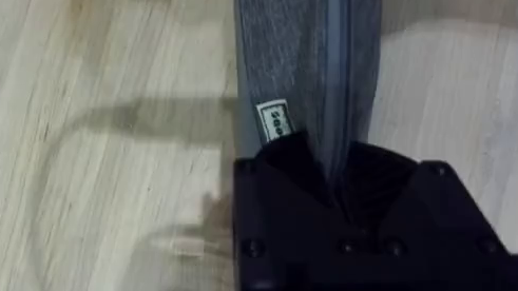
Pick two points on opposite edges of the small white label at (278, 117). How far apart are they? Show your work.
True size ≈ 1.6 cm
Edge pixels: (262, 123), (288, 115)
Apparent size = √((288 - 262)² + (123 - 115)²) = 27 px
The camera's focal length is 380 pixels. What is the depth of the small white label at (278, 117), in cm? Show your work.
Distance = focal length × true size / apparent size = 380 × 1.6 / 27 = 22.5 cm
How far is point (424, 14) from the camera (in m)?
0.265
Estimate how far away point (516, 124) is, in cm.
26.0
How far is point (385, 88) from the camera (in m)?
0.261
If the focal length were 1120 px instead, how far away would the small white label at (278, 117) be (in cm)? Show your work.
Distance = focal length × true size / apparent size = 1120 × 1.6 / 27 = 66.4 cm
